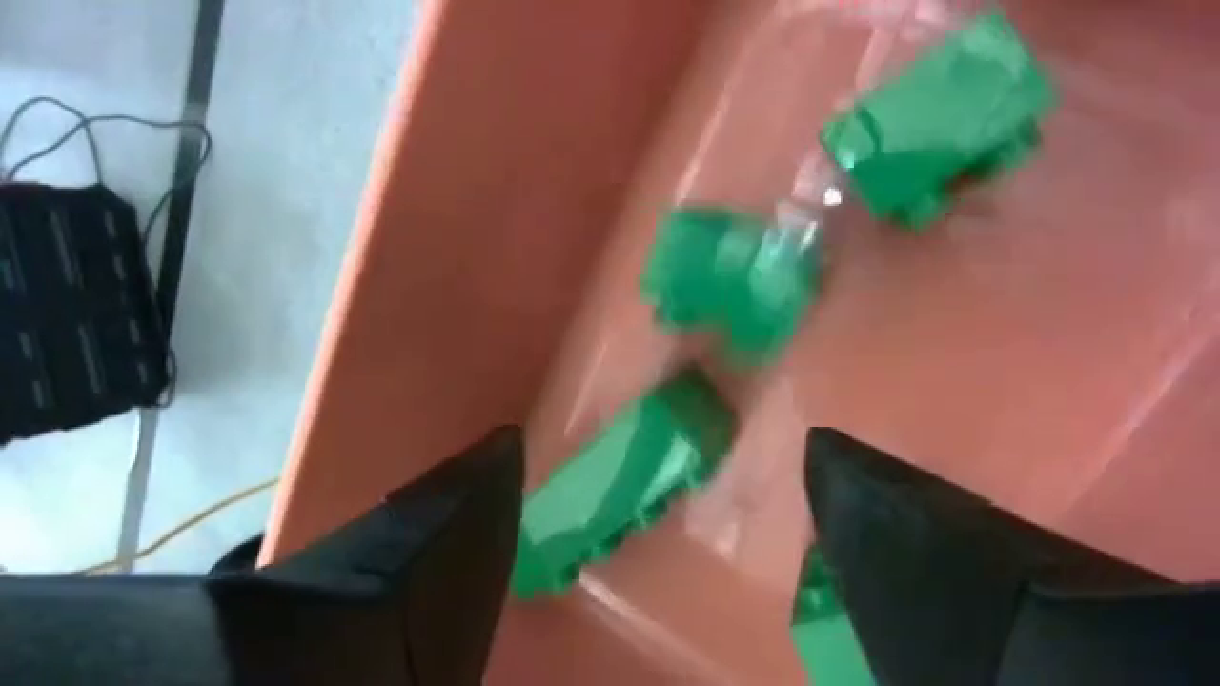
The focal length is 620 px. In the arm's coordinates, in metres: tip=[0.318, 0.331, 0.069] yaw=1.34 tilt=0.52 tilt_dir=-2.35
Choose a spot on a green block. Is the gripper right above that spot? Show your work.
Green block: at (654, 454)
Spot straight below the gripper: (715, 429)
Gap right in the picture ≈ -0.011 m
Gap up in the picture ≈ -0.006 m
Picture right, in the arm's axes = (cos(yaw), sin(yaw)) = (cos(1.34), sin(1.34)) = (0.229, 0.973)
Picture up, in the arm's axes = (-sin(yaw), cos(yaw)) = (-0.973, 0.229)
Move = gap right × picture right + gap up × picture up = -0.011 × (0.229, 0.973) + (-0.006) × (-0.973, 0.229) = (0.003, -0.012) m
New position = tip + move = (0.318, 0.331) + (0.003, -0.012) = (0.321, 0.319) m
Length of the move = √(0.003² + (-0.012)²) = 0.012 m
Lined up (within 0.02 m)? 0.012 < 0.02, so yes
